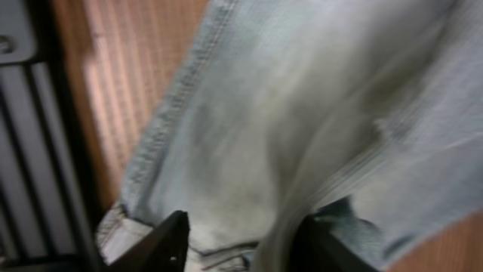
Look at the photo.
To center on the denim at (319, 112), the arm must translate right.
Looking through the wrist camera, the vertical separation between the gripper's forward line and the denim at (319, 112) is 0.6 inches up.
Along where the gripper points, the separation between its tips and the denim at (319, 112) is 3.4 inches.
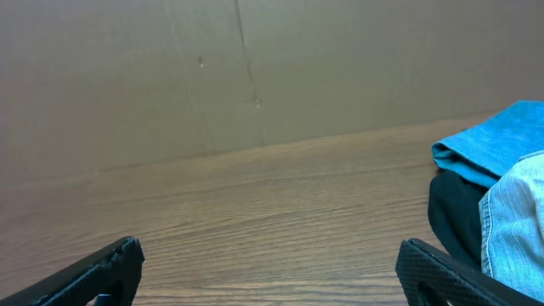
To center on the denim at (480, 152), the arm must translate right.
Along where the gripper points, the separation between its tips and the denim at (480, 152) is 10.5 inches.
